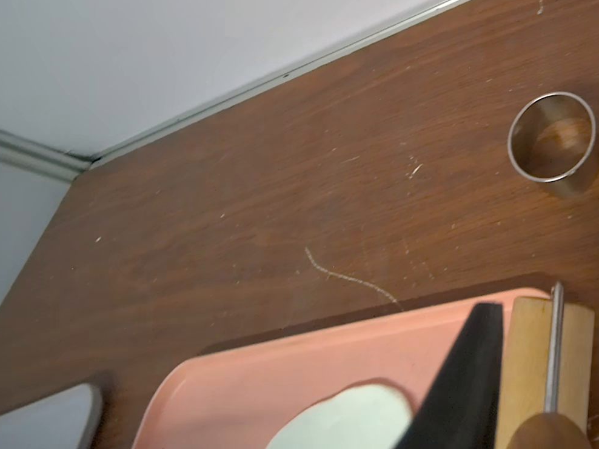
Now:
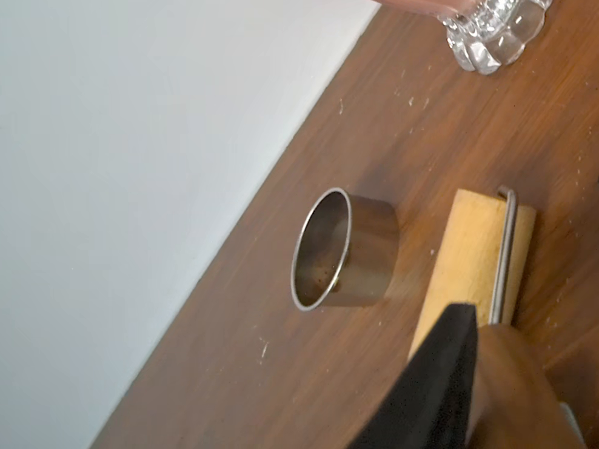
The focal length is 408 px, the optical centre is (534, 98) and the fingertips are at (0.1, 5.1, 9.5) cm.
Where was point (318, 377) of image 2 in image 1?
[487, 222]
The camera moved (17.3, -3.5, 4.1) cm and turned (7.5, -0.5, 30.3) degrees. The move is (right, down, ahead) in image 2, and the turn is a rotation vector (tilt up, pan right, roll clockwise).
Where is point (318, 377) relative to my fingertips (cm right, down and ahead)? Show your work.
Same point in image 1: (487, 222)
Lens distortion: small
With the camera's turn undone = (487, 222) rotated by (-7.5, 0.5, -30.3) degrees = (575, 287)
Disparity in x = 575 - 318 = 257 px
Pixels from centre = 575 - 534 = 41 px
Depth = (focal length · move right - pixels from centre · move ahead) / disparity = (408 · 17.3 - 41 · 4.1) / 257 = (7058.4 - 168.1) / 257 = 6890.3 / 257 = 26.8 cm
Right of the camera ≈ -14.3 cm
Down from the camera ≈ 17.2 cm
From the fingertips = (right, down, depth) - fingertips = (-14.3, 17.2, 26.8) - (0.1, 5.1, 9.5) = (-14.4, 12.1, 17.3) cm
Would the fingertips close on that exact spot? no
